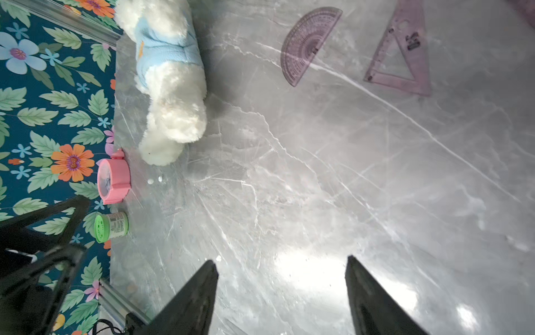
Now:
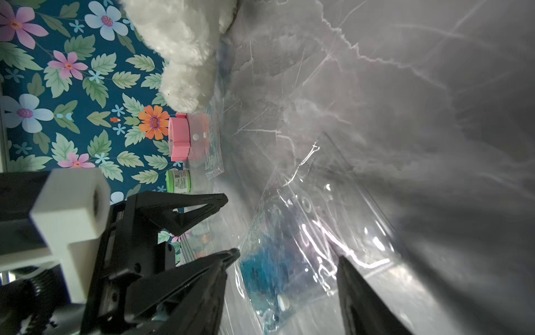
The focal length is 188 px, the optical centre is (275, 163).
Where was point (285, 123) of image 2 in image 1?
[248, 177]
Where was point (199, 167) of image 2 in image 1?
[148, 208]
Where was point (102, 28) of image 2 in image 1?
[11, 61]
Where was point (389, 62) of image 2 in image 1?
[297, 159]
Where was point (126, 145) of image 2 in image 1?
[30, 190]
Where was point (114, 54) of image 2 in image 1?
[23, 89]
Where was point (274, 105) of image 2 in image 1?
[239, 165]
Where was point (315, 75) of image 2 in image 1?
[266, 155]
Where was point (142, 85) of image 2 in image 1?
[60, 122]
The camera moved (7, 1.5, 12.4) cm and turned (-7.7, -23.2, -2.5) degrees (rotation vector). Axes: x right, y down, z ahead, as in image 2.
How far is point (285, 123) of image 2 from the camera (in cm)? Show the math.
Same point in image 1: (248, 177)
Lens distortion: small
With the camera's turn undone = (248, 177) rotated by (7.7, 23.2, 2.5) degrees = (326, 152)
Shift in x = 326 - 285 = 41 px
Pixels from centre = 326 - 275 = 51 px
Depth = (focal length × move right - pixels from centre × move ahead) / shift = (188 × 7 - 51 × 12.4) / 41 = (1316 - 632.4) / 41 = 683.6 / 41 = 16.7 cm
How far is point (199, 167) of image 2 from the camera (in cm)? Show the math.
Same point in image 1: (148, 208)
Lens distortion: small
With the camera's turn undone = (148, 208) rotated by (7.7, 23.2, 2.5) degrees = (239, 174)
Shift in x = 239 - 199 = 40 px
Pixels from centre = 239 - 275 = -36 px
Depth = (focal length × move right - pixels from centre × move ahead) / shift = (188 × 7 - (-36) × 12.4) / 40 = (1316 - (-446.4)) / 40 = 1762.4 / 40 = 44.1 cm
